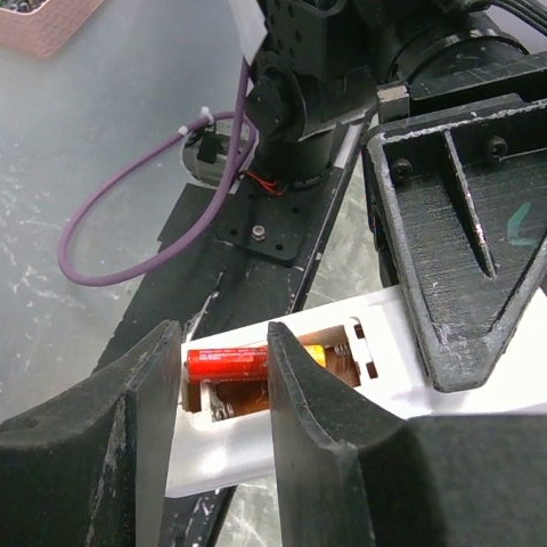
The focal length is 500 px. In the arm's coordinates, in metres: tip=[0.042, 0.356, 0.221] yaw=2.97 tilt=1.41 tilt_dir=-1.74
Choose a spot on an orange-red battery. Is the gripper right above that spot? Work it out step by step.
Orange-red battery: at (231, 362)
Where the gripper would land: (222, 342)
Gap right in the picture ≈ 0.003 m
Gap up in the picture ≈ -0.007 m
Picture right, in the arm's axes = (cos(yaw), sin(yaw)) = (cos(2.97), sin(2.97)) = (-0.985, 0.171)
Picture up, in the arm's axes = (-sin(yaw), cos(yaw)) = (-0.171, -0.985)
Move = gap right * picture right + gap up * picture up = 0.003 * (-0.985, 0.171) + (-0.007) * (-0.171, -0.985) = (-0.002, 0.007) m
New position = tip + move = (0.042, 0.356) + (-0.002, 0.007) = (0.040, 0.363) m
Distance to move = sqrt((-0.002)^2 + 0.007^2) = 0.007 m
Lined up (within 0.02 m)? 0.007 < 0.02, so yes
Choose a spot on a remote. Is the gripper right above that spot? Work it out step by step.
Remote: at (545, 382)
Where the gripper would land: (222, 342)
Gap right in the picture ≈ 0.087 m
Gap up in the picture ≈ -0.018 m
Picture right, in the arm's axes = (cos(yaw), sin(yaw)) = (cos(2.97), sin(2.97)) = (-0.985, 0.171)
Picture up, in the arm's axes = (-sin(yaw), cos(yaw)) = (-0.171, -0.985)
Move = gap right * picture right + gap up * picture up = 0.087 * (-0.985, 0.171) + (-0.018) * (-0.171, -0.985) = (-0.083, 0.033) m
New position = tip + move = (0.042, 0.356) + (-0.083, 0.033) = (-0.041, 0.389) m
Distance to move = sqrt((-0.083)^2 + 0.033^2) = 0.089 m
Lined up (within 0.02 m)? 0.089 >= 0.02, so no
